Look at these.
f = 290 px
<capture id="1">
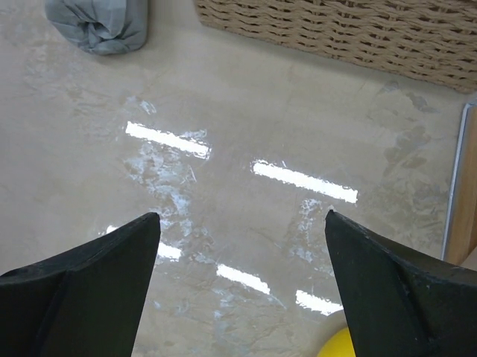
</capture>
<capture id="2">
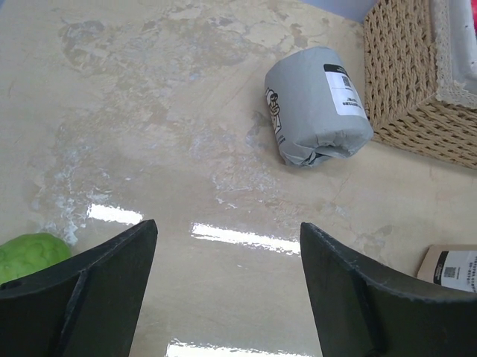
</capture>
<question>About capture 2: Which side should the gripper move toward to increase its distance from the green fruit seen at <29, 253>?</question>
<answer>Right</answer>
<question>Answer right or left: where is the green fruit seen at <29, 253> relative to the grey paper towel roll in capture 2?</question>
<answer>Left</answer>
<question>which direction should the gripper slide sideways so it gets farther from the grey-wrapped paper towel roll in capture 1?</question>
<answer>Right</answer>
